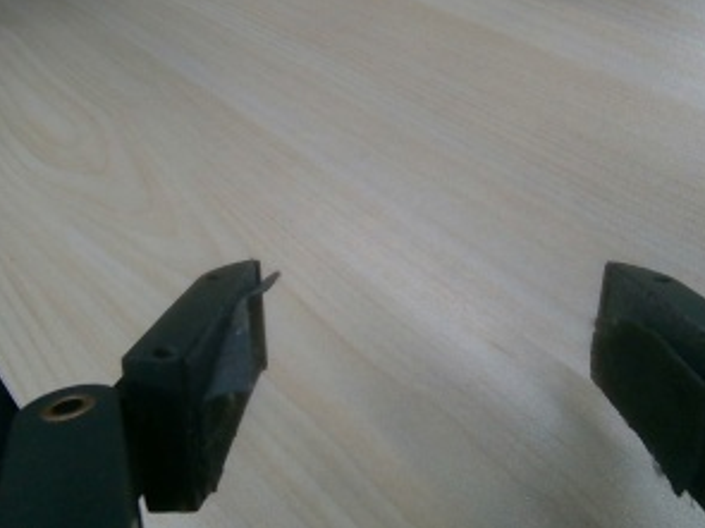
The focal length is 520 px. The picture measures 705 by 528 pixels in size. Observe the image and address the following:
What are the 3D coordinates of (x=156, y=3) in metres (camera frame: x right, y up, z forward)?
(-0.088, 0.117, 0.236)

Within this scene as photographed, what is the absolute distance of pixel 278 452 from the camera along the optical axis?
128mm

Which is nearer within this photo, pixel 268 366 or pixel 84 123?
pixel 268 366

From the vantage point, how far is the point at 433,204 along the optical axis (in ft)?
0.499

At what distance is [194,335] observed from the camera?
0.231 feet

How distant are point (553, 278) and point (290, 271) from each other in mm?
73

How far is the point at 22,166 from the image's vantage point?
0.202 metres

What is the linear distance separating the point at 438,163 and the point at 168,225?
0.291 feet

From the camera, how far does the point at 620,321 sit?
0.285 ft

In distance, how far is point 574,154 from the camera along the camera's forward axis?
14.9 centimetres

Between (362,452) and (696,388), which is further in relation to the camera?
(362,452)

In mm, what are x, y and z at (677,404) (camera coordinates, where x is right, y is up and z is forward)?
(47, -20, 72)

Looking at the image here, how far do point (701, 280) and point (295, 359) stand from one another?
0.344ft

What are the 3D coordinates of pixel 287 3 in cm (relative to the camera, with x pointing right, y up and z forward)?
(-2.6, 10.8, 21.5)

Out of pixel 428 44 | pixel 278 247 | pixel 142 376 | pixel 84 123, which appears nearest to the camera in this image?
pixel 142 376

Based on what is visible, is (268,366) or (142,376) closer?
(142,376)

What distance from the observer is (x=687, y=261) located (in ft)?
0.415

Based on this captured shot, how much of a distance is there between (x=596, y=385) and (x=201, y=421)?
9.0 centimetres

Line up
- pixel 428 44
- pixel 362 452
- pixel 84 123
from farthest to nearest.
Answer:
pixel 84 123 > pixel 428 44 > pixel 362 452

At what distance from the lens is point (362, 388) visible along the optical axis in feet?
0.430

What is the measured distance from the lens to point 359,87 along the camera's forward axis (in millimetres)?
182

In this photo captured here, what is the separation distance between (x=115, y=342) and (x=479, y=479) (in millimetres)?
107
